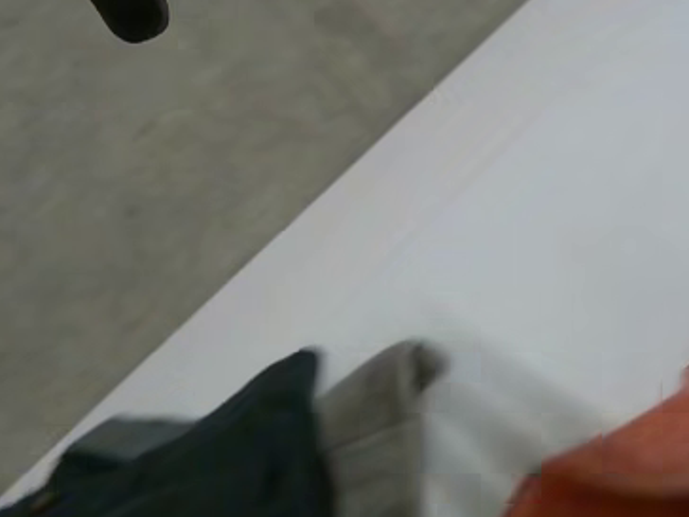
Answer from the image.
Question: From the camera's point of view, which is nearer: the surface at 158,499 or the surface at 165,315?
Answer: The surface at 158,499 sits closer.

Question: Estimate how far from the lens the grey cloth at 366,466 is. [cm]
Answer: The depth is 36.3 cm.

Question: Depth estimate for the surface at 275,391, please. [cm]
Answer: I'd say 42.6 cm.

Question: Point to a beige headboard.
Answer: I can't tell, because I don't see any beige headboard.

